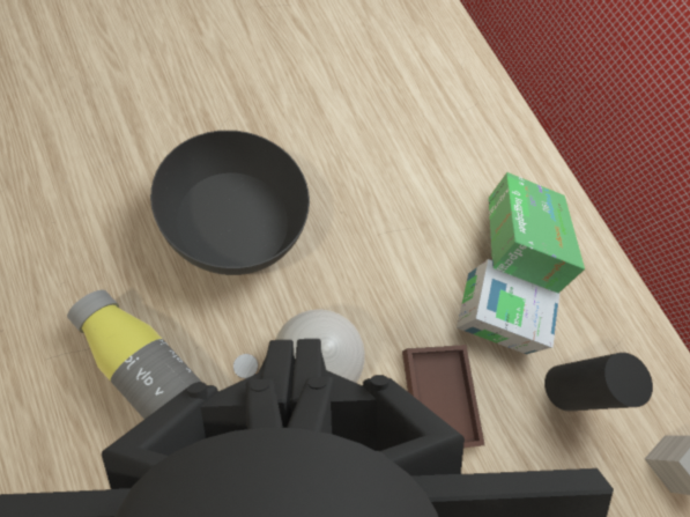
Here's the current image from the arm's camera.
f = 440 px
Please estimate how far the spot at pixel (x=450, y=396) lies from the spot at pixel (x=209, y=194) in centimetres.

25.8

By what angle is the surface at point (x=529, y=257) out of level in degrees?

68

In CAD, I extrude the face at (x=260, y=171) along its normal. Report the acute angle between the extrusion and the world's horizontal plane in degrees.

29

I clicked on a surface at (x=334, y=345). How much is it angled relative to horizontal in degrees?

10

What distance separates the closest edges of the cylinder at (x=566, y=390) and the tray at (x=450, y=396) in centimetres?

7.2

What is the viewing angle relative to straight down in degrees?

25

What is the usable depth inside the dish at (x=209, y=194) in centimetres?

4.1

